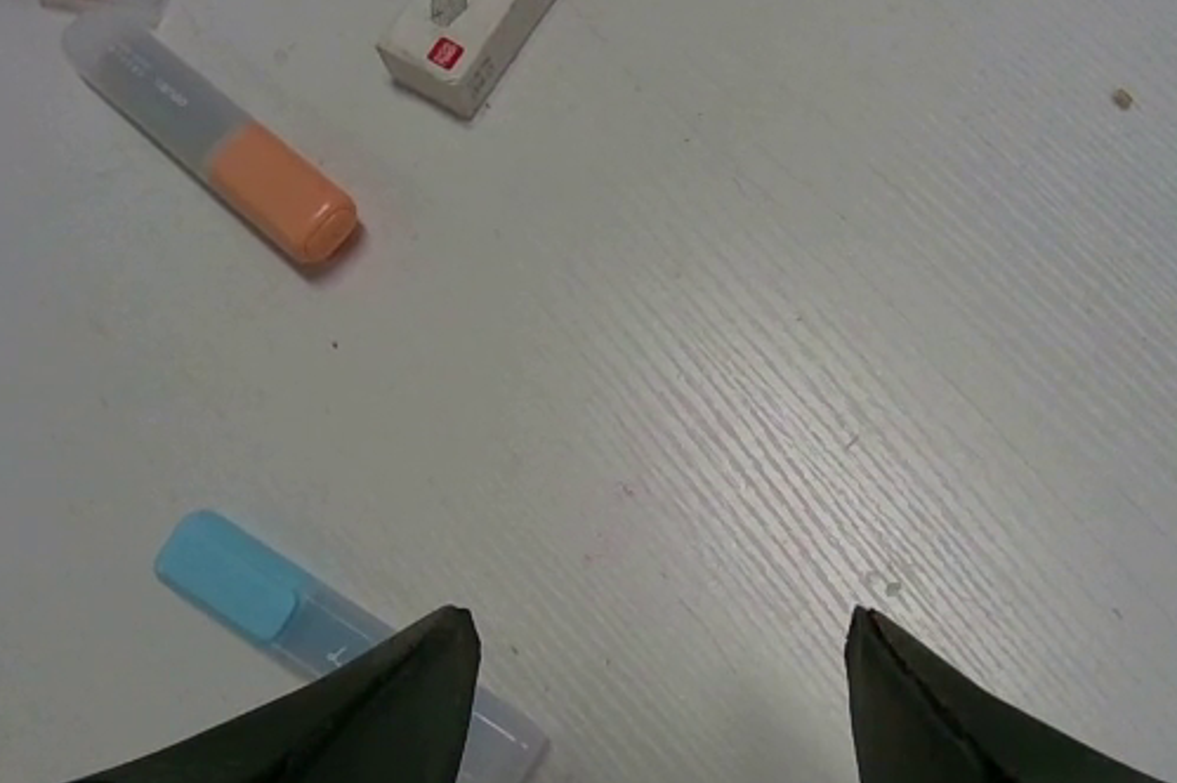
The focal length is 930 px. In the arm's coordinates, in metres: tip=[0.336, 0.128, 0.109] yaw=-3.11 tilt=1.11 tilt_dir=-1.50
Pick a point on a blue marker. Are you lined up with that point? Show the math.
Blue marker: at (229, 574)
Spot straight below the gripper: (699, 674)
Offset right in the picture ≈ -0.124 m
Offset up in the picture ≈ 0.025 m
Picture right, in the arm's axes = (cos(yaw), sin(yaw)) = (cos(-3.11), sin(-3.11)) = (-1.000, -0.032)
Picture up, in the arm's axes = (-sin(yaw), cos(yaw)) = (0.032, -1.000)
Move = offset right × picture right + offset up × picture up = -0.124 × (-1.000, -0.032) + 0.025 × (0.032, -1.000) = (0.125, -0.021) m
Goal = tip + move = (0.336, 0.128) + (0.125, -0.021) = (0.461, 0.107) m
Length of the move = √(0.125² + (-0.021)²) = 0.127 m
Lined up (within 0.02 m)? 0.127 ≥ 0.02, so no
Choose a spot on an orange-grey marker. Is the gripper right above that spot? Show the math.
Orange-grey marker: at (251, 168)
Spot straight below the gripper: (699, 674)
Offset right in the picture ≈ -0.129 m
Offset up in the picture ≈ 0.141 m
Picture right, in the arm's axes = (cos(yaw), sin(yaw)) = (cos(-3.11), sin(-3.11)) = (-1.000, -0.032)
Picture up, in the arm's axes = (-sin(yaw), cos(yaw)) = (0.032, -1.000)
Move = offset right × picture right + offset up × picture up = -0.129 × (-1.000, -0.032) + 0.141 × (0.032, -1.000) = (0.134, -0.137) m
Goal = tip + move = (0.336, 0.128) + (0.134, -0.137) = (0.470, -0.009) m
Length of the move = √(0.134² + (-0.137)²) = 0.192 m
Lined up (within 0.02 m)? 0.192 ≥ 0.02, so no
